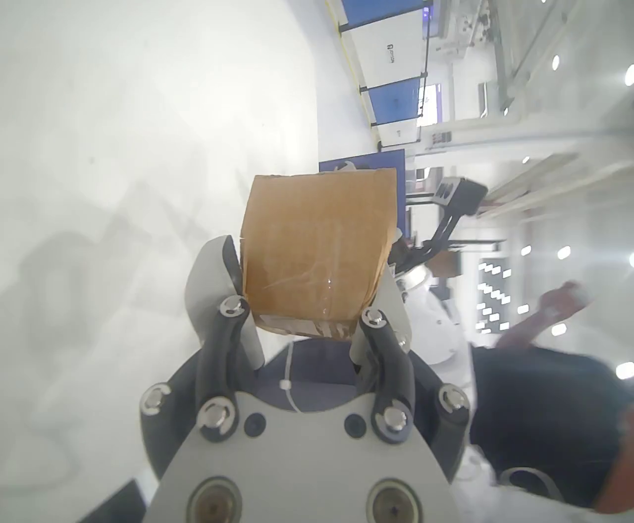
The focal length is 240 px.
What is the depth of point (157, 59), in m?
0.183
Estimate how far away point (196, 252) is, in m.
0.223
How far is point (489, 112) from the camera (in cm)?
480.4
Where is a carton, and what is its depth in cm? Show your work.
Pixel: (317, 252)
Opposite edges: (240, 254), (388, 254)
Size in pixels = 388 - 240 = 148 px
Actual size ~ 7.1 cm
Depth = focal length * actual size / size in pixels = 240 * 7.1 / 148 = 11.5 cm
